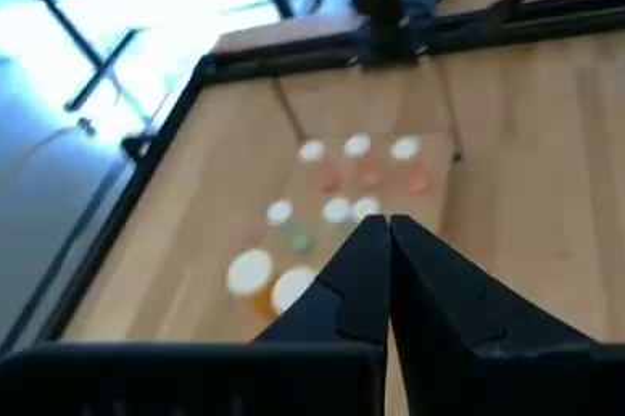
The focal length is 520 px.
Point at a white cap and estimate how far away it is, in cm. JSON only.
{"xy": [252, 270], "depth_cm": 47.7}
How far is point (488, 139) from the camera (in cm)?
64.0
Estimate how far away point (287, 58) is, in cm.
91.2
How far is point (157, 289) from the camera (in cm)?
65.1
